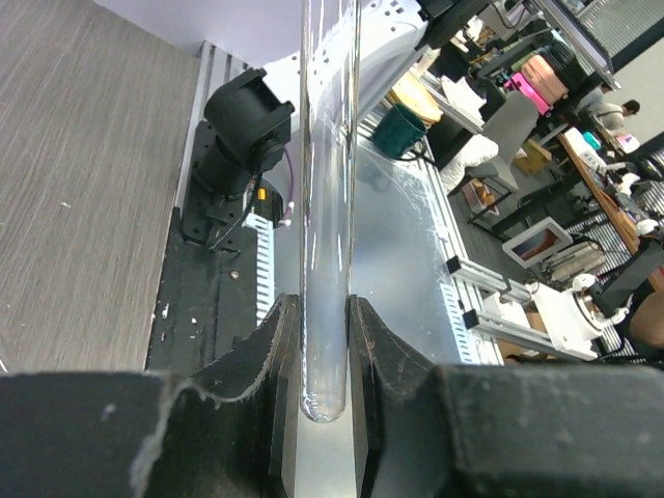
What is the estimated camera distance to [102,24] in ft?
1.786

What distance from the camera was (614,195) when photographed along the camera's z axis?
265.6 centimetres

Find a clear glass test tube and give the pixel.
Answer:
(327, 208)

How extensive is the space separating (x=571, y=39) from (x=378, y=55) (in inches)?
20.11

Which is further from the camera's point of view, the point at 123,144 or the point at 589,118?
the point at 589,118

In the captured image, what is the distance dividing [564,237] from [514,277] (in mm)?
521

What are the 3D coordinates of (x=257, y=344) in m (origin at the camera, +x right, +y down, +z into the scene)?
(-0.017, 0.021, 0.093)

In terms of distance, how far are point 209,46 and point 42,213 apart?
0.441 m

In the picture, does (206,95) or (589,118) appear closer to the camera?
(206,95)

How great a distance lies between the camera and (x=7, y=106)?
39.8 centimetres

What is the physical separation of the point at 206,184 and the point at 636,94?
5390 mm

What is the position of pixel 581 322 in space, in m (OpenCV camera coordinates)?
(0.516, 0.147, 0.837)

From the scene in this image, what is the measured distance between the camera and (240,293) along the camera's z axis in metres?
0.451

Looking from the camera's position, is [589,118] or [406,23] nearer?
[406,23]

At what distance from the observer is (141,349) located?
35.6 cm

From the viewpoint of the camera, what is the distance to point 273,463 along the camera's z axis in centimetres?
6.5

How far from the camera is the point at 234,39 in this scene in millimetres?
683

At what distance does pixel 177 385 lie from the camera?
33mm
